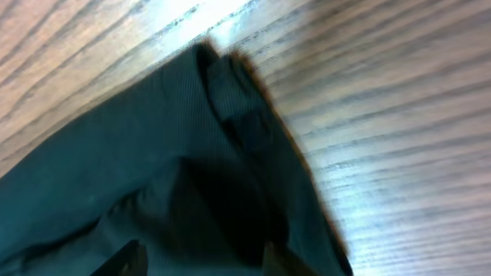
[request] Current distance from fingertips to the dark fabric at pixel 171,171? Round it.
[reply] It's 2 in.
